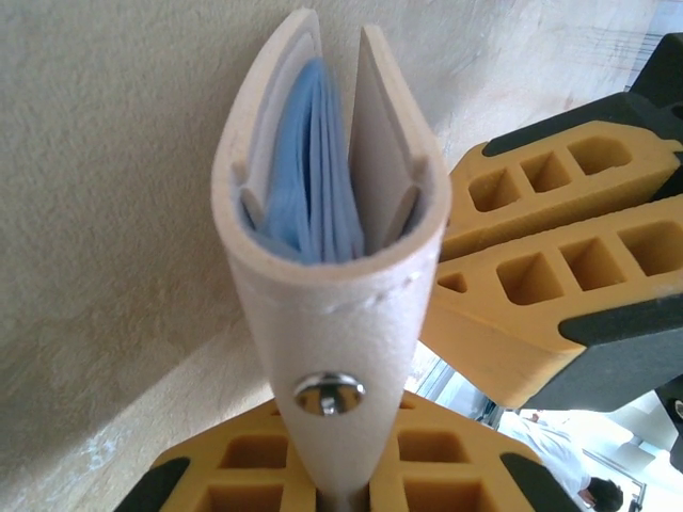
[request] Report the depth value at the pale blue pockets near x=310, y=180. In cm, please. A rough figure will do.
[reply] 6
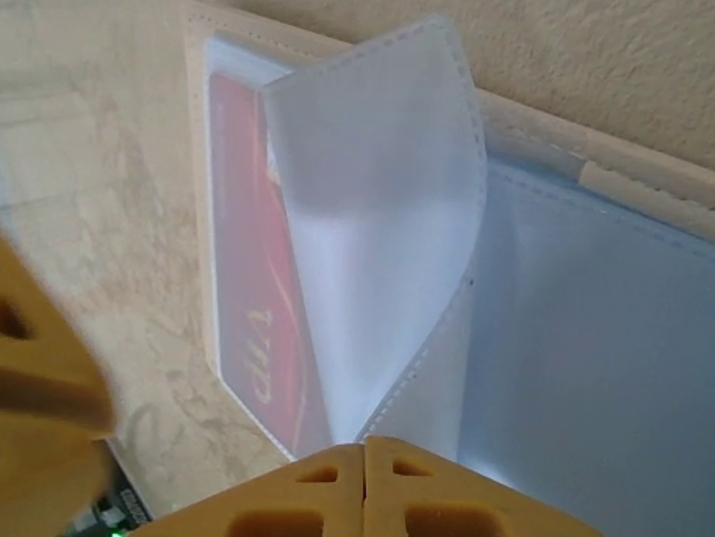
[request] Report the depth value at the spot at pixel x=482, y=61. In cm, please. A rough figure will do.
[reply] 9
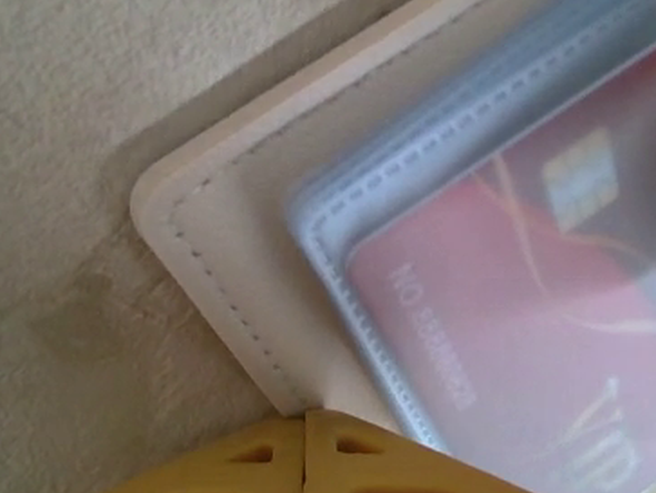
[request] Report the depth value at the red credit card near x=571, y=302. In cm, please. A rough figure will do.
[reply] 9
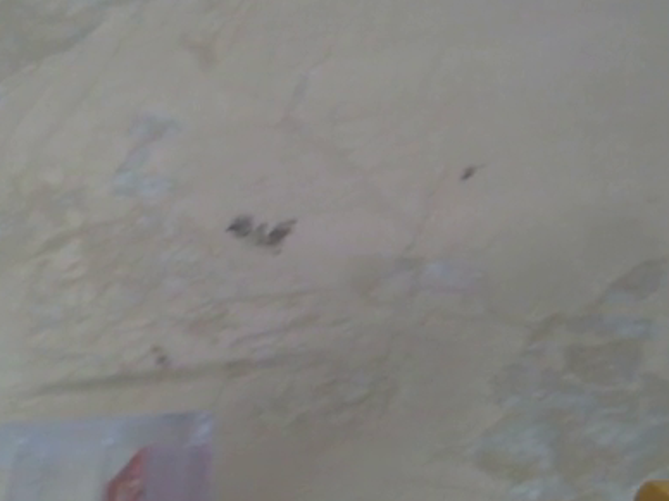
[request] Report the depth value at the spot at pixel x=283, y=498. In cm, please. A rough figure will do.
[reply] 25
